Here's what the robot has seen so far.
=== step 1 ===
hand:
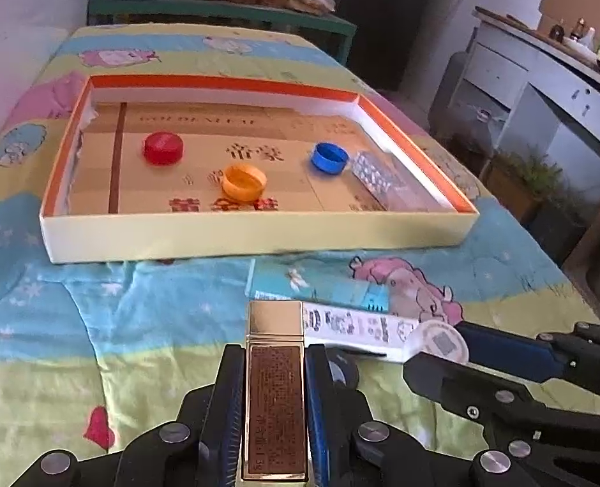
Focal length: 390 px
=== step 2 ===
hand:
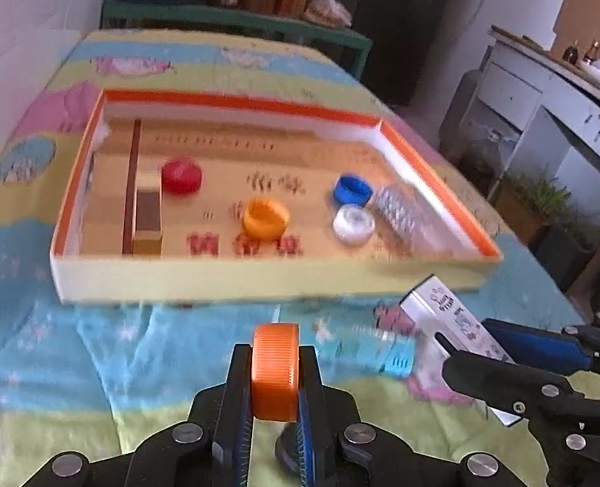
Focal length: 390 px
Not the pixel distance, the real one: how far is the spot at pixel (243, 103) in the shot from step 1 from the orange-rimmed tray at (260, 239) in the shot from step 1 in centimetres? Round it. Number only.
23

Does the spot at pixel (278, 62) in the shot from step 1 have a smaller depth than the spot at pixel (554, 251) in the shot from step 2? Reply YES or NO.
YES.

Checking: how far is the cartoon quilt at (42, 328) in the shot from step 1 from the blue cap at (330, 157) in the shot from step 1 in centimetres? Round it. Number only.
26

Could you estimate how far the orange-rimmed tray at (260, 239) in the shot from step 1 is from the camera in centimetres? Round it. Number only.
23

